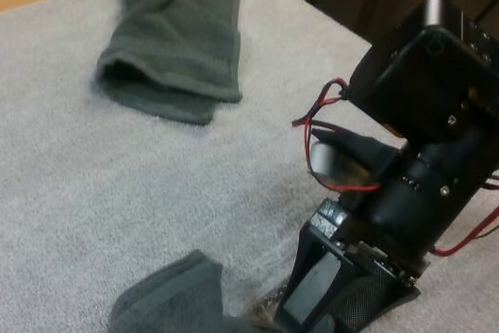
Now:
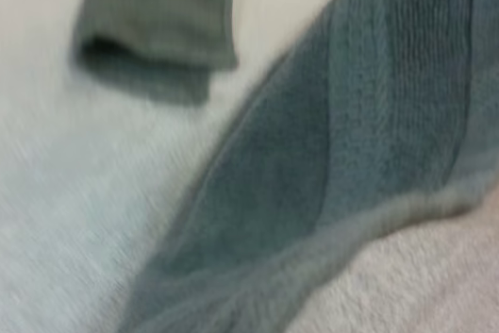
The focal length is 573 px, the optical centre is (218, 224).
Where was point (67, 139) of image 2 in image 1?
[81, 139]
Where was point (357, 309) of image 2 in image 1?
hidden
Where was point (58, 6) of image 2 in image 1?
[89, 45]
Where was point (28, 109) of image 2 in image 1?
[50, 114]
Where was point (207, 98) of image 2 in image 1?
[210, 121]
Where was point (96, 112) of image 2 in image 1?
[110, 122]
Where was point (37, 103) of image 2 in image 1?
[59, 110]
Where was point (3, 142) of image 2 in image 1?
[23, 136]
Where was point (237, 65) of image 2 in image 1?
[239, 99]
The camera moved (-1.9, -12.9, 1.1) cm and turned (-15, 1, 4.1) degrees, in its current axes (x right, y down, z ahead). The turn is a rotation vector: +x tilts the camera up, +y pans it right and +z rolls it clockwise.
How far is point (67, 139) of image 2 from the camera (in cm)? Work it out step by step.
In image 1: (81, 139)
Lens distortion: small
With the camera's turn undone = (81, 139) rotated by (15, -1, -4.1) degrees = (48, -13)
Parallax in y = -13 − 139 = -152 px
Pixels from centre = -13 − 224 = -237 px
Depth = (focal length × move down − pixels from centre × move ahead) / parallax = (573 × (-12.9) − (-237) × 1.1) / (-152) = (-7391.7 − (-260.7)) / (-152) = -7131 / (-152) = 46.9 cm
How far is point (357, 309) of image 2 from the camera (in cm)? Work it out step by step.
In image 1: hidden, so can't triangulate
Depth by eye ≈ 43.1 cm
